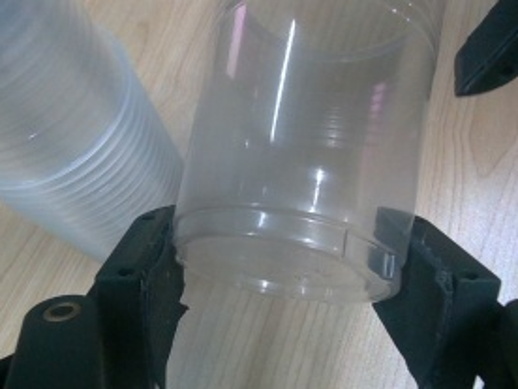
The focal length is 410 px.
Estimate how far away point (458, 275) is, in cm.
7.5
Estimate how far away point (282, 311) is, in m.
0.190
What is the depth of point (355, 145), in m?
0.080
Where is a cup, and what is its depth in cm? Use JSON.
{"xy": [293, 218], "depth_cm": 7.8}
